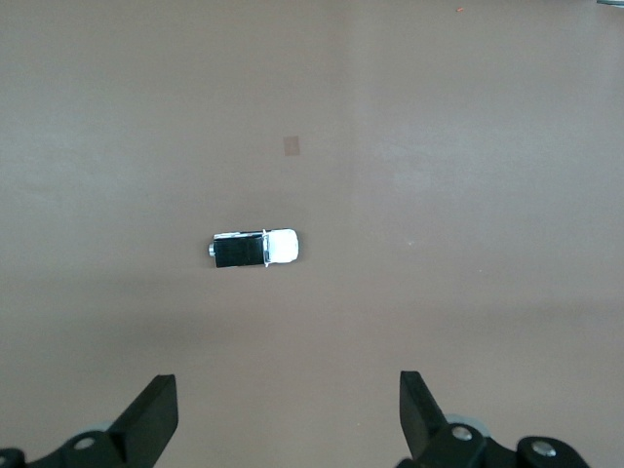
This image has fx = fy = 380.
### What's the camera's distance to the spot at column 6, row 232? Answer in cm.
56.7 cm

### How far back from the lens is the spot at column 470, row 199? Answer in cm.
61.7 cm

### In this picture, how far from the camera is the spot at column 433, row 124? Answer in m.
0.601 m

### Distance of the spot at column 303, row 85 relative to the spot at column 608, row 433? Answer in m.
0.805 m

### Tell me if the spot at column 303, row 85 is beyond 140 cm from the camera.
No

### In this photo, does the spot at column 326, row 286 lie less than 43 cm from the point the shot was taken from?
No

